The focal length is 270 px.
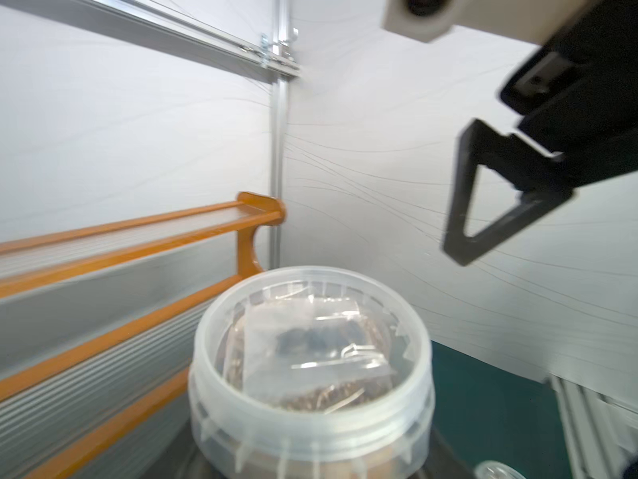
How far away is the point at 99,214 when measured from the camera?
460 millimetres

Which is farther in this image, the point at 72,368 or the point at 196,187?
the point at 196,187

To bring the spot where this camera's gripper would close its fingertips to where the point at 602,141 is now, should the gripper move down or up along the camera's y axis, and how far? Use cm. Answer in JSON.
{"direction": "up", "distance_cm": 9.2}

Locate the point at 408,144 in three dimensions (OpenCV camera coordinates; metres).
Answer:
(0.202, -0.202, 0.610)

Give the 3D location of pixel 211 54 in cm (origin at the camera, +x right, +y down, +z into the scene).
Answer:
(-23.1, -37.1, 55.5)

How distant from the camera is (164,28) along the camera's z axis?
1.393ft

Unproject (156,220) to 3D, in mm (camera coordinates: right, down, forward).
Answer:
(-208, -23, 334)

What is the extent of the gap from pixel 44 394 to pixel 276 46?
0.739 meters

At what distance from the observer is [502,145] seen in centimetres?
15.6

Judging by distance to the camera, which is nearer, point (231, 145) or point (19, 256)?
point (19, 256)

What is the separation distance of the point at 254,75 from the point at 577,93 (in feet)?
2.257

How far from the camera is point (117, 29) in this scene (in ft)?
1.353

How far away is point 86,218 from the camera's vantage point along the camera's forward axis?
17.52 inches

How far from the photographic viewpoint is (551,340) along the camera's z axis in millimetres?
551

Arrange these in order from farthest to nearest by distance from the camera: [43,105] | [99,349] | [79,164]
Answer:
[79,164] → [43,105] → [99,349]

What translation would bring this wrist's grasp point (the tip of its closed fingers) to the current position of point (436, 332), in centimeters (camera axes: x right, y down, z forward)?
(28.5, 16.2, 57.0)

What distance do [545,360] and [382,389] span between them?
2.243 feet

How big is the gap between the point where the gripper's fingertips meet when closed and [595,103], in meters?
0.176

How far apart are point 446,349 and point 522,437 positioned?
0.609 ft

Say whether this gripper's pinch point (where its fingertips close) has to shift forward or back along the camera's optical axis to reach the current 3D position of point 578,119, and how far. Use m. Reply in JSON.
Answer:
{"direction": "forward", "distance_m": 0.039}

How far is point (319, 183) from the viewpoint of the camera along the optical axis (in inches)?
29.75

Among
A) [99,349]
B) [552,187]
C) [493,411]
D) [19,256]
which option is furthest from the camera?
[493,411]

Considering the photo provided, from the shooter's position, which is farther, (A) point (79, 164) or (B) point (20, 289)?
(A) point (79, 164)

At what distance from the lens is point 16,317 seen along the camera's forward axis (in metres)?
0.399

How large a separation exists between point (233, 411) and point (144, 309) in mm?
632

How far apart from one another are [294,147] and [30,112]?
543 mm

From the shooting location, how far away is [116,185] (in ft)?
1.543
